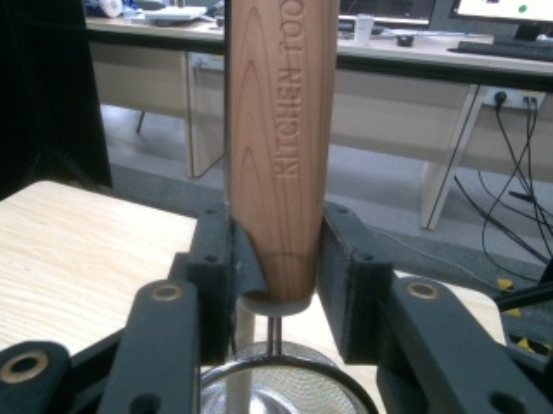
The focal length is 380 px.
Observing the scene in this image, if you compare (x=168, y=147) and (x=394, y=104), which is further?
(x=168, y=147)

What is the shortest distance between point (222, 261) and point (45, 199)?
673 millimetres

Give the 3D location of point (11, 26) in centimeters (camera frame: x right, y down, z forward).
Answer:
(-80.9, -55.3, 106.5)

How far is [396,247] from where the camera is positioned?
5.106ft

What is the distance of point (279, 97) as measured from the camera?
0.276 ft

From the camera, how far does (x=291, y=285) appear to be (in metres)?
0.096

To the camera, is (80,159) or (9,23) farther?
(80,159)

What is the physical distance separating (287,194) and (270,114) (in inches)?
0.74

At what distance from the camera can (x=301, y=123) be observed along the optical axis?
0.283ft

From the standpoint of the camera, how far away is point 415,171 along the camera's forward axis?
2079 millimetres

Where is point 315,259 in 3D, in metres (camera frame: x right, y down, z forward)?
(0.010, 0.014, 0.098)

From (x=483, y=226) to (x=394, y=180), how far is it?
0.464m

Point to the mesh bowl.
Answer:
(280, 388)

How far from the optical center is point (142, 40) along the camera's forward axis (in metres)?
1.219

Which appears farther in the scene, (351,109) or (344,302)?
(351,109)

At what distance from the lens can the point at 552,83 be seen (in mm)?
1013

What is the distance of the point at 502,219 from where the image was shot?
1.751 m

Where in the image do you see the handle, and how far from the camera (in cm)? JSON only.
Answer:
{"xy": [277, 147], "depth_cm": 8.7}

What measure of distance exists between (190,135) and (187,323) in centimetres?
175.6
